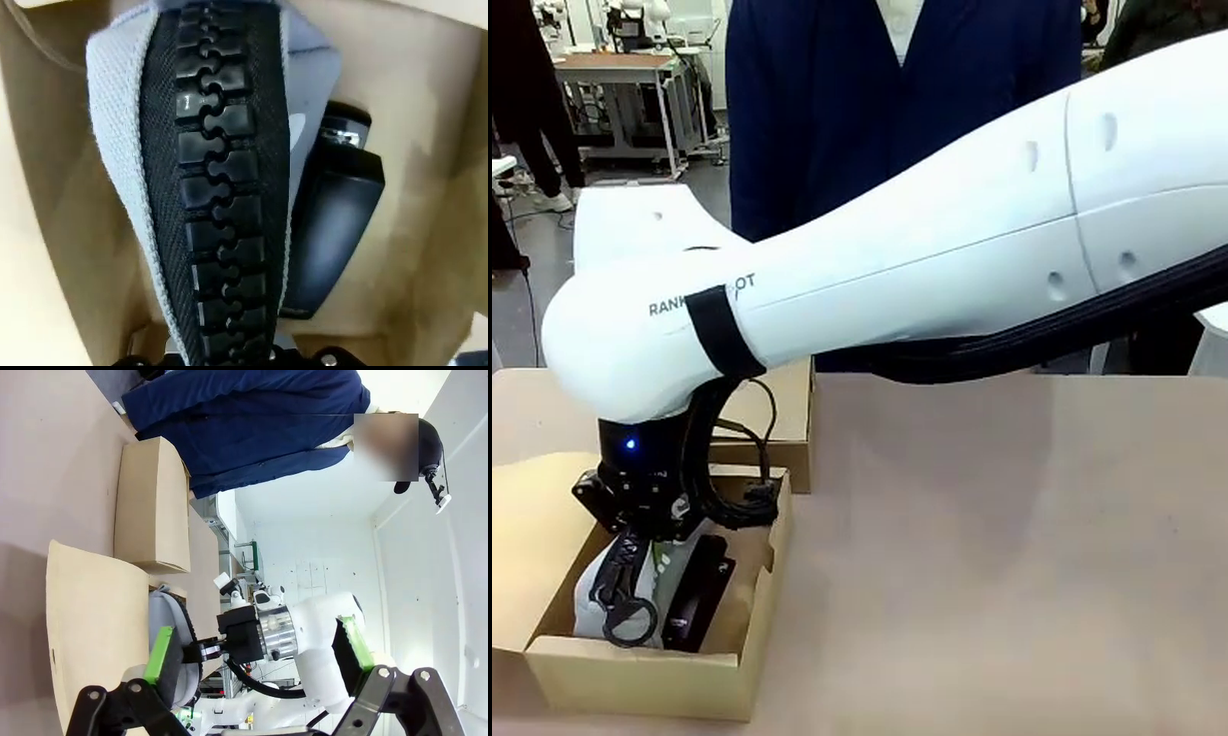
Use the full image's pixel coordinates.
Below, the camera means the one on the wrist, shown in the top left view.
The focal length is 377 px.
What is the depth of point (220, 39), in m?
0.07
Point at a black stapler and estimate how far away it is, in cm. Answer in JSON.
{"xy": [330, 233], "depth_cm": 15.5}
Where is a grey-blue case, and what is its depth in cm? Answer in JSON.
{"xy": [215, 222], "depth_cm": 6.8}
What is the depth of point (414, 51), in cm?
14.7
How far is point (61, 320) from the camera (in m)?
0.15
